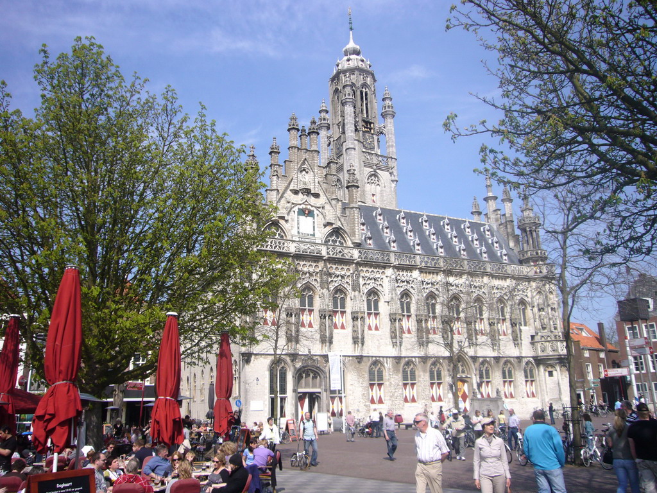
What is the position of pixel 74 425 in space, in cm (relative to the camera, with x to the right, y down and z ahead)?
(-439, 309, 893)

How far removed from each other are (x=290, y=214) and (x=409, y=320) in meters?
11.2

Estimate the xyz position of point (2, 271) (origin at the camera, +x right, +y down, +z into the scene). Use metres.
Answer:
(-9.31, 0.71, 14.77)

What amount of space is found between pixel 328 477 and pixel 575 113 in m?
11.5

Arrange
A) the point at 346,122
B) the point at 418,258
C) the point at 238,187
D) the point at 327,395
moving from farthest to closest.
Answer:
the point at 346,122
the point at 418,258
the point at 327,395
the point at 238,187

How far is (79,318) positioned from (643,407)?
9.72 metres

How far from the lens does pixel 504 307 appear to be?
133ft

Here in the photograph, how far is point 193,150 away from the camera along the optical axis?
58.0 ft

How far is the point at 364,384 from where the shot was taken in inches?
1284

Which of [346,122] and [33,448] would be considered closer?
[33,448]

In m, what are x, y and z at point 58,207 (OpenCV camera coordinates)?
(-7.86, -1.15, 15.02)

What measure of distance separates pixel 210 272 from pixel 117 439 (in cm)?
895

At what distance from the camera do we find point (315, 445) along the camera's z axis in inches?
679

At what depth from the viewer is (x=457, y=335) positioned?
3762 centimetres

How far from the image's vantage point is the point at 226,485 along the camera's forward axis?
809 centimetres

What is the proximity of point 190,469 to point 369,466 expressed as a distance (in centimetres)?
971

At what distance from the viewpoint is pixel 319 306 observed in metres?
32.8

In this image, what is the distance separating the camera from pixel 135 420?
3891cm

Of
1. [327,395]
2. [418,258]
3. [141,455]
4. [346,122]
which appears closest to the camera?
[141,455]

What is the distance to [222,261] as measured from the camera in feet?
55.4

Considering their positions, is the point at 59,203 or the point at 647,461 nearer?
the point at 647,461

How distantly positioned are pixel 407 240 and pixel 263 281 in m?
24.1

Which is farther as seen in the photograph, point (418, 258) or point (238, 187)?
point (418, 258)
